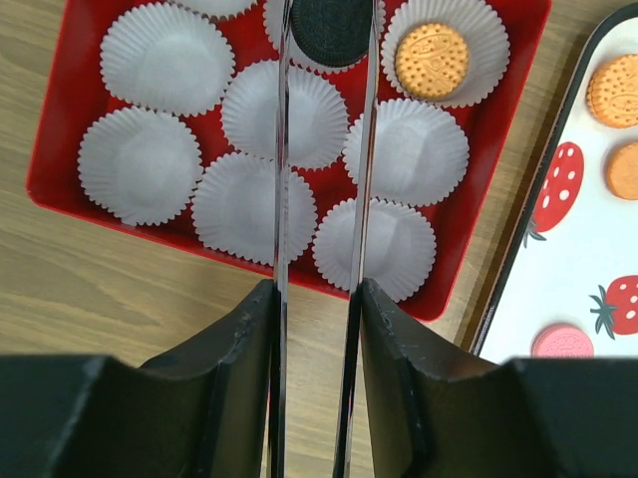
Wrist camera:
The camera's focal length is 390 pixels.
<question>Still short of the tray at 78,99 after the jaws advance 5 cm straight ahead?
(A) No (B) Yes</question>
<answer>B</answer>
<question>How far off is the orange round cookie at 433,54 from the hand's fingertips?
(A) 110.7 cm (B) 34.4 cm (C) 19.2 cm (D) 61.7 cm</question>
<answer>C</answer>
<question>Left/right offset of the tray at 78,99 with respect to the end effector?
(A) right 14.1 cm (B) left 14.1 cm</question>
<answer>B</answer>
